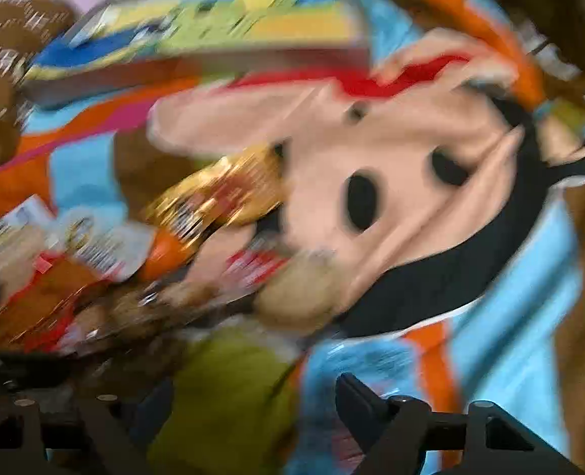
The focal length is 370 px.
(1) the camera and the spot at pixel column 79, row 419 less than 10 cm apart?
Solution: yes
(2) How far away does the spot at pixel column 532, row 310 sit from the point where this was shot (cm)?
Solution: 15.9 cm
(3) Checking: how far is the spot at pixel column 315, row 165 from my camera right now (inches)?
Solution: 10.6 in
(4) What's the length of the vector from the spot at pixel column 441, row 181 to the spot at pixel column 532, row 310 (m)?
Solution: 0.110 m
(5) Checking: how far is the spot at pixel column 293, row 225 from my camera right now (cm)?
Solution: 25.2 cm
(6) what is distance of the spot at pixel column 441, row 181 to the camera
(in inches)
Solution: 9.5 in
